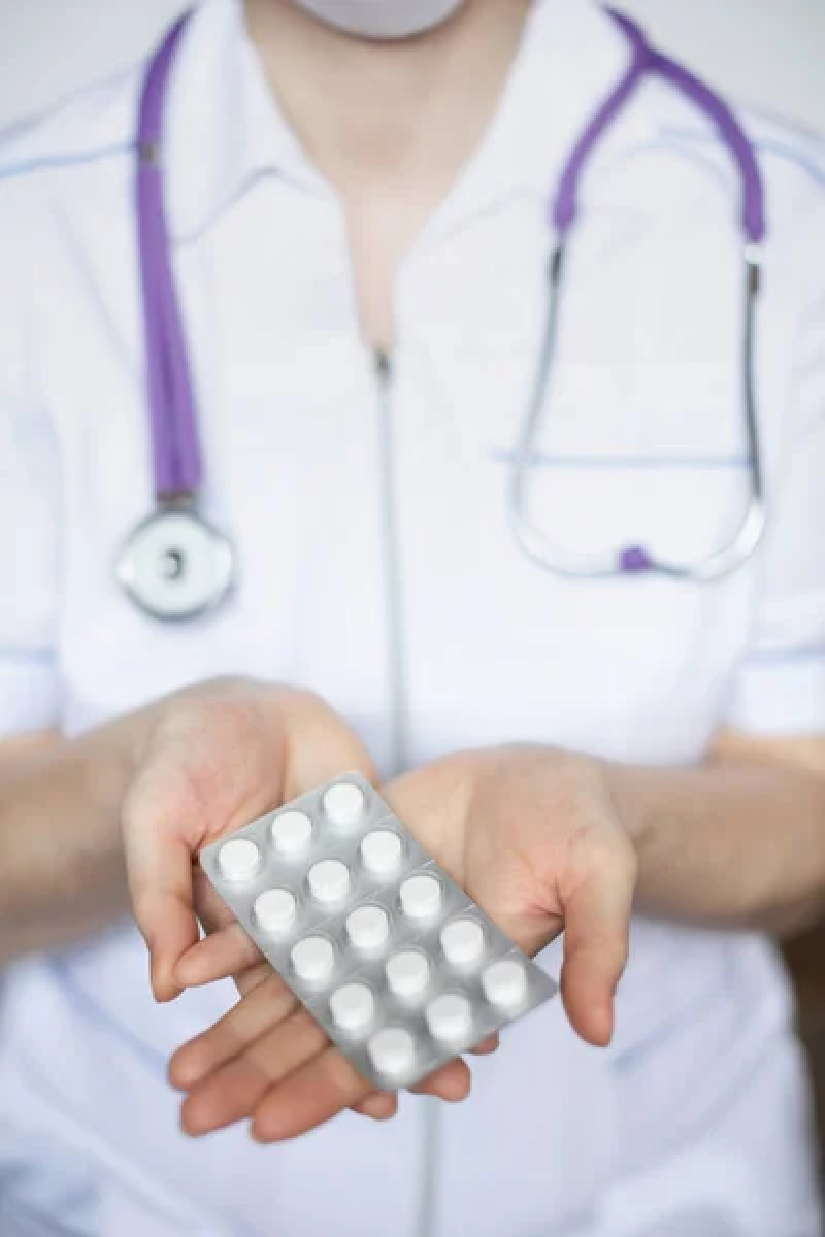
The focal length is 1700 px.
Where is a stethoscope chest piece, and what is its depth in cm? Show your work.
Location: (176, 565)
Edges: (116, 563), (232, 567)
Apparent span = √((232 - 116)² + (567 - 563)²) = 116 px
Actual span ≈ 4.1 cm
Depth = focal length × actual span / apparent span = 1700 × 4.1 / 116 = 60.1 cm
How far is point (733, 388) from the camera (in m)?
0.634
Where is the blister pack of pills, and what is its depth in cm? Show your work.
Location: (374, 930)
Edges: (254, 823), (489, 1033)
Apparent span = √((489 - 254)² + (1033 - 823)²) = 315 px
Actual span ≈ 9.5 cm
Depth = focal length × actual span / apparent span = 1700 × 9.5 / 315 = 51.3 cm
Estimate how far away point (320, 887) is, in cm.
52.5
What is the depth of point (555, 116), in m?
0.645
